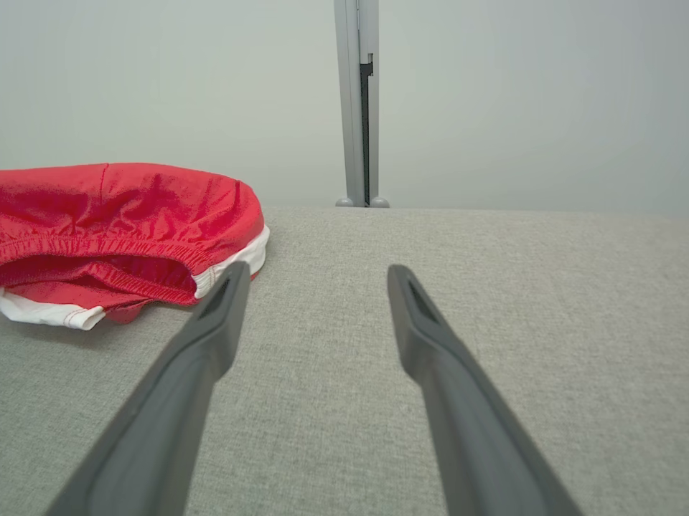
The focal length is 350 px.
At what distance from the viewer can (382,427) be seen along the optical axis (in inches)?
7.23

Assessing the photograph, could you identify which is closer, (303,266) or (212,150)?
(303,266)

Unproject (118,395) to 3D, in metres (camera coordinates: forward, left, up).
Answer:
(0.203, 0.137, -0.084)

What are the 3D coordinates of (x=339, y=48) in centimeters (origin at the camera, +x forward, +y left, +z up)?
(57.3, 0.9, 34.7)

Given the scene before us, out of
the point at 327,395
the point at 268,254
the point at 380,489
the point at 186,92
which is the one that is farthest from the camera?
the point at 186,92

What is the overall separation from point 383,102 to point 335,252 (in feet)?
1.313

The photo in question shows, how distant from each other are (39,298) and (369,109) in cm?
55.4

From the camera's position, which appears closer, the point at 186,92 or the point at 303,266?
the point at 303,266

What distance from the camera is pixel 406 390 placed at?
0.658 ft

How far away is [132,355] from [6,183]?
0.157 metres

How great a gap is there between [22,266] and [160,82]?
0.553m

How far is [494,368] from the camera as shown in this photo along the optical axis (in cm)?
21.0

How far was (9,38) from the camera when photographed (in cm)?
64.8

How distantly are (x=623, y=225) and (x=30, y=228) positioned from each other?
1.701ft

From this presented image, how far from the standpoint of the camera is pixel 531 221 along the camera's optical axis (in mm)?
362

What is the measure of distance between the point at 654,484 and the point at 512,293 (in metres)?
0.133

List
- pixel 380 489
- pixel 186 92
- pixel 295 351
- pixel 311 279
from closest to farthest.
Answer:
pixel 380 489, pixel 295 351, pixel 311 279, pixel 186 92

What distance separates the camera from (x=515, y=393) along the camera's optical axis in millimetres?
197

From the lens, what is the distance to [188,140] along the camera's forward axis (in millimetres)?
705

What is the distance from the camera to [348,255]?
1.037 ft

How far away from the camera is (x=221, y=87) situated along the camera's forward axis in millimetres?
638

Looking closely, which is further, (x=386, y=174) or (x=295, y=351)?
(x=386, y=174)

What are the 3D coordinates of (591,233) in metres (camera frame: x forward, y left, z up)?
(0.338, -0.231, 0.023)
